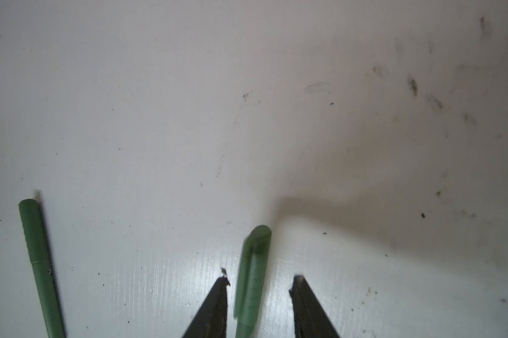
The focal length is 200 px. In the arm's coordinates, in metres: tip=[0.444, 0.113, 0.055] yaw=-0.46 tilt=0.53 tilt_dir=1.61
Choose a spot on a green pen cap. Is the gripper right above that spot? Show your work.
Green pen cap: at (31, 216)
Where the gripper would land: (275, 251)
Gap right in the image ≈ -0.239 m
Gap up in the image ≈ 0.010 m
Image right, in the arm's axes = (cos(yaw), sin(yaw)) = (cos(-0.46), sin(-0.46)) = (0.896, -0.444)
Image up, in the arm's axes = (-sin(yaw), cos(yaw)) = (0.444, 0.896)
Move = gap right * image right + gap up * image up = -0.239 * (0.896, -0.444) + 0.010 * (0.444, 0.896) = (-0.210, 0.115) m
Goal = tip + move = (0.444, 0.113) + (-0.210, 0.115) = (0.234, 0.228) m
Length of the move = sqrt((-0.210)^2 + 0.115^2) = 0.239 m
Lined up (within 0.02 m)? 0.239 >= 0.02, so no
